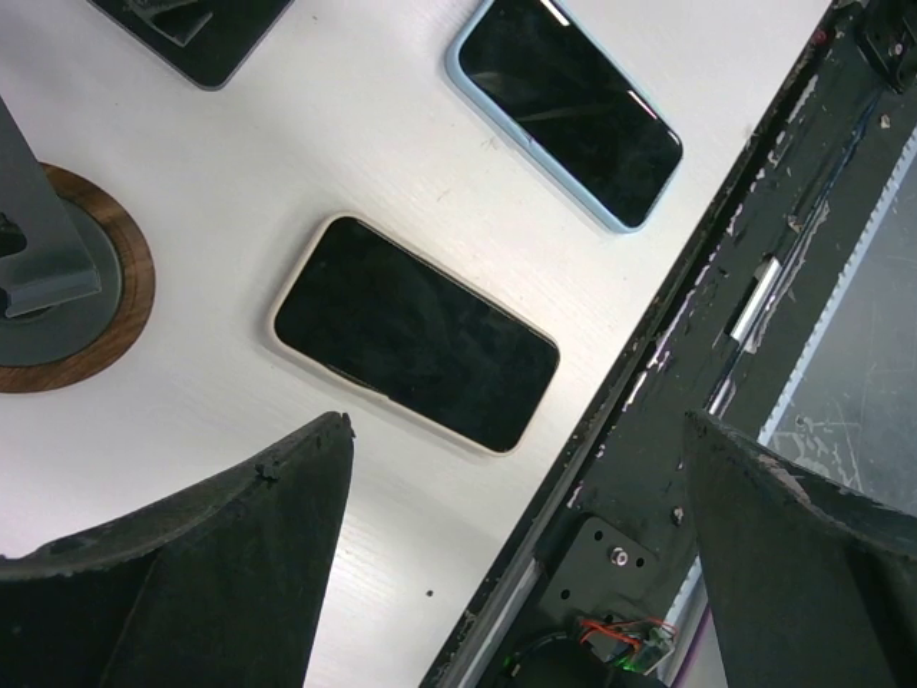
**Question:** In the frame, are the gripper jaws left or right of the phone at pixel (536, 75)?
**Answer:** left

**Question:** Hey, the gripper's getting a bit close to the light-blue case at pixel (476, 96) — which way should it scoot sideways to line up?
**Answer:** left

